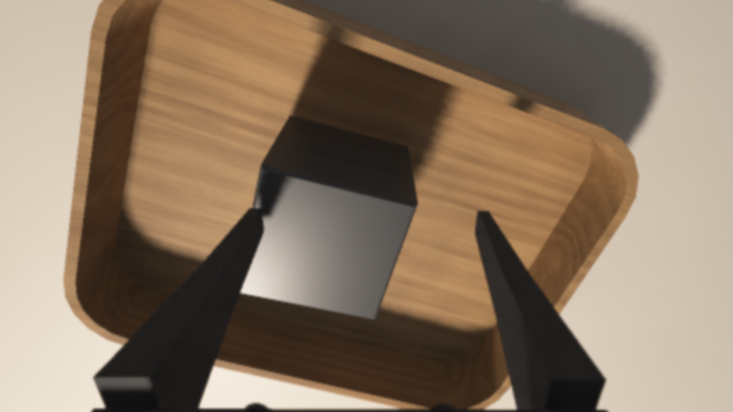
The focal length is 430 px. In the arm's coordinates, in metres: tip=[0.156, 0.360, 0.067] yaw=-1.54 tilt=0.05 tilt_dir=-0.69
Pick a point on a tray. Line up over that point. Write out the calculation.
Tray: at (211, 131)
Where the gripper would land: (370, 213)
Error right in the image ≈ -0.076 m
Error up in the image ≈ 0.010 m
Image right, in the arm's axes = (cos(yaw), sin(yaw)) = (cos(-1.54), sin(-1.54)) = (0.031, -1.000)
Image up, in the arm's axes = (-sin(yaw), cos(yaw)) = (1.000, 0.031)
Move = error right × image right + error up × image up = -0.076 × (0.031, -1.000) + 0.010 × (1.000, 0.031) = (0.008, 0.076) m
New position = tip + move = (0.156, 0.360) + (0.008, 0.076) = (0.164, 0.436) m
Distance to move = √(0.008² + 0.076²) = 0.076 m
Lined up before the move (within 0.02 m)? 0.076 ≥ 0.02, so no
